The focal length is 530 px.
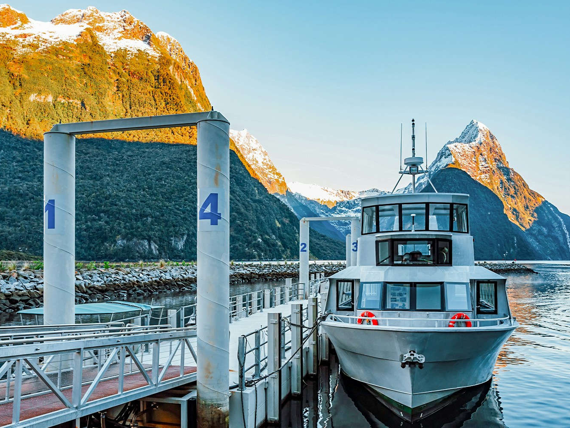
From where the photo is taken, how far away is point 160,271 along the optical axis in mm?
58734

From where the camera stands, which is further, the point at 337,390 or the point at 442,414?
the point at 337,390

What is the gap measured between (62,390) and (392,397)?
8380mm

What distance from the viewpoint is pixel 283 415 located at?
1345cm

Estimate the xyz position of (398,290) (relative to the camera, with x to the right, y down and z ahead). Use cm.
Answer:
(330, 224, 1575)

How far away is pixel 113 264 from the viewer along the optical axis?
60820mm

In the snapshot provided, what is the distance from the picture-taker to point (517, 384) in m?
19.2

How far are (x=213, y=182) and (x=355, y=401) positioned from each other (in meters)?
9.08

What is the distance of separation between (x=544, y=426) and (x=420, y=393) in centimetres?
404

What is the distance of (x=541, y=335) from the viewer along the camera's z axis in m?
31.0

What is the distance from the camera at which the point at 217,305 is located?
959 centimetres

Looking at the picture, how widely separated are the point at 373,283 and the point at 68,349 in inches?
401

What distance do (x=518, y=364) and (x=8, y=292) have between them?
30.4 metres

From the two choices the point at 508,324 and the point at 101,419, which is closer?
the point at 101,419

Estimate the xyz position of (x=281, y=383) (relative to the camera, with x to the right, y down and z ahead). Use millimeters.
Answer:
(-100, 4250, 13404)

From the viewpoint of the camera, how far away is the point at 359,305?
1588cm

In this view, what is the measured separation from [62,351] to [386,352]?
28.3 ft

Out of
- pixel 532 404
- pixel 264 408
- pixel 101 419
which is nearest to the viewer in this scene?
pixel 101 419

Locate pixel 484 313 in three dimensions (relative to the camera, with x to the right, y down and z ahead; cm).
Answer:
(585, 292, 1592)

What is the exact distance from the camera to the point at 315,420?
14002 millimetres

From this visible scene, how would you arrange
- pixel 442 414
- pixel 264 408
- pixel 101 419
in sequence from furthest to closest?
1. pixel 442 414
2. pixel 264 408
3. pixel 101 419

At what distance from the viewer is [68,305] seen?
11430 mm

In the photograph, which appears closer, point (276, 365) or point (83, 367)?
point (83, 367)
